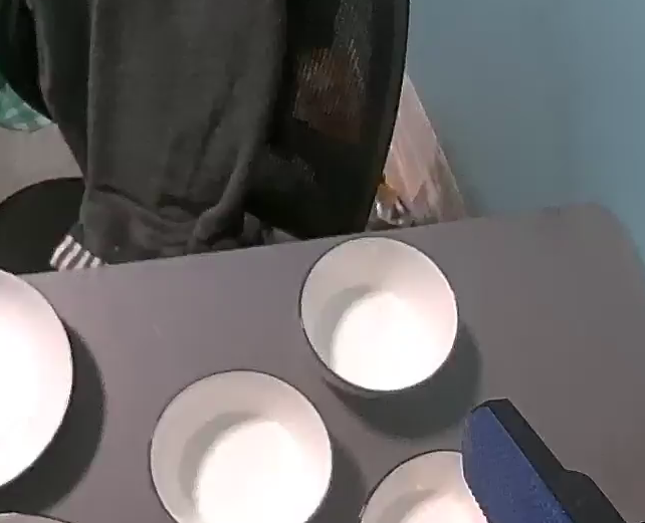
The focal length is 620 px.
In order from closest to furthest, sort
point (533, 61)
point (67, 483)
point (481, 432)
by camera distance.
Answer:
point (481, 432), point (67, 483), point (533, 61)

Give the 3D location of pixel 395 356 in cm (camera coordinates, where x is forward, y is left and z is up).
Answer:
(43.6, -5.3, -6.7)

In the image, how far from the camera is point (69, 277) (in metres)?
0.436

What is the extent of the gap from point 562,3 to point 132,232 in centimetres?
52.6

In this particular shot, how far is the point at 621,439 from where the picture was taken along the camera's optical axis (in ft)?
1.429

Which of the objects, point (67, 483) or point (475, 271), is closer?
point (67, 483)

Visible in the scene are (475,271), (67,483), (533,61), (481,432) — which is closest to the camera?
(481,432)

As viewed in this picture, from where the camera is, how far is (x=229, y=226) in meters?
0.646

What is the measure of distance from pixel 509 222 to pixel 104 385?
351 millimetres

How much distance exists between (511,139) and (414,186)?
0.321 meters

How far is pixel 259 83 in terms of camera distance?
51.8cm

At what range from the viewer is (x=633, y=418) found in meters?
0.445

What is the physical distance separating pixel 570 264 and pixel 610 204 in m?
0.101

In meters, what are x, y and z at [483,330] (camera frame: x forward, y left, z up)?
(0.464, -0.125, -0.053)

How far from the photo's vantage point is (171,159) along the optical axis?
607 millimetres

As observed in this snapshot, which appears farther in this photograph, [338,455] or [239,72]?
[239,72]

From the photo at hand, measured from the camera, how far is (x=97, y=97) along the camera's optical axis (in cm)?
57.7

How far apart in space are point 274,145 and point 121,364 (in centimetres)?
26.4

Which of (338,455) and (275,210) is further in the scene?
(275,210)

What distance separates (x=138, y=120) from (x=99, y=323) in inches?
9.85

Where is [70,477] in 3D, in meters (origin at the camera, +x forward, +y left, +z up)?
(0.369, 0.162, -0.147)

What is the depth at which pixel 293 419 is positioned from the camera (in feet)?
1.239

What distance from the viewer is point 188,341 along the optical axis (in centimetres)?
42.7
